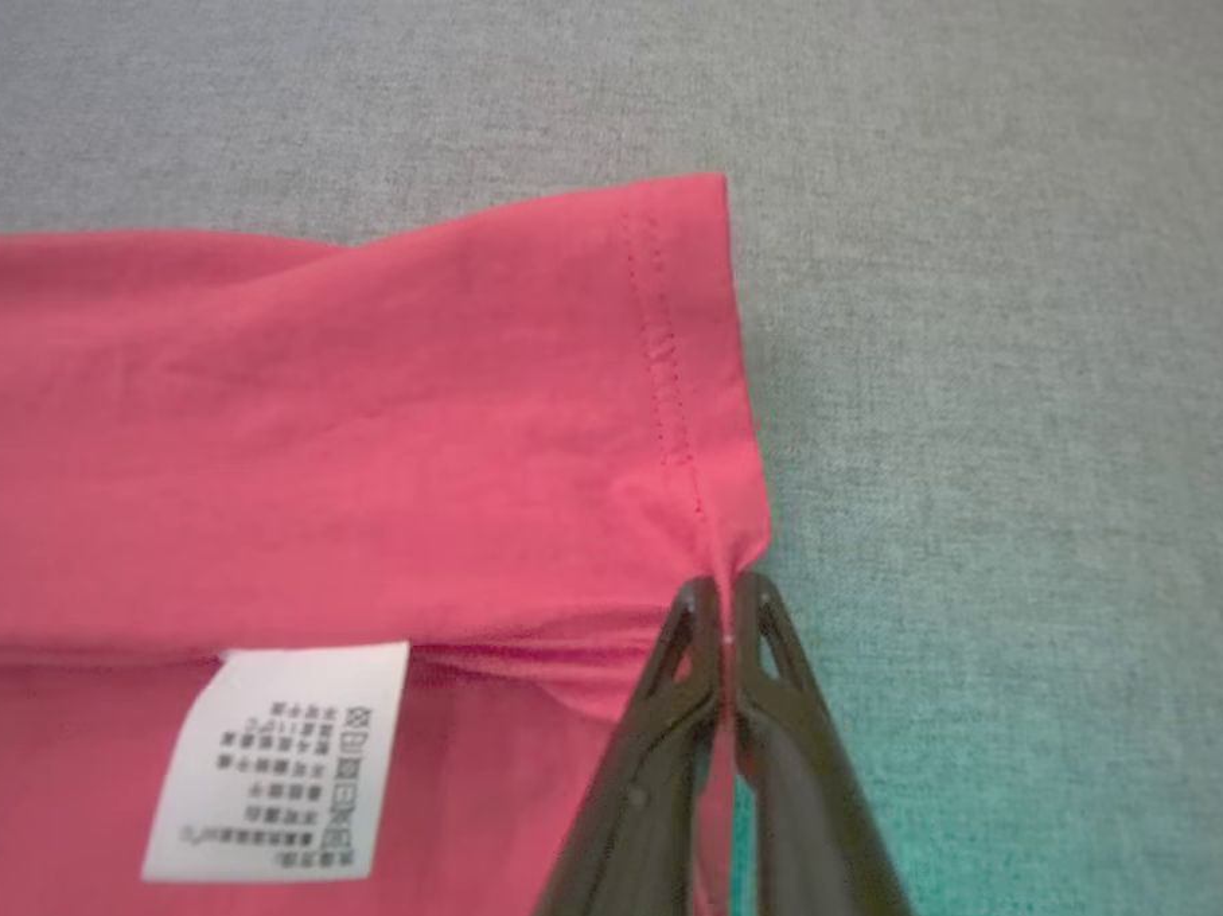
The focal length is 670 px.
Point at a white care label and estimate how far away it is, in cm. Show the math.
Position in the image: (275, 782)
Endpoints: (254, 881), (294, 650)
Span in the image = sqrt((294 - 254)^2 + (881 - 650)^2) = 234 px
Actual span ≈ 2.9 cm
Distance = focal length * actual span / span in the image = 670 * 2.9 / 234 = 8.3 cm
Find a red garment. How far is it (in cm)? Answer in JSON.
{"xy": [221, 441], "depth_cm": 11.6}
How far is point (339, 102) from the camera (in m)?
0.182
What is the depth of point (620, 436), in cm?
12.1
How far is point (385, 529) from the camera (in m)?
0.113
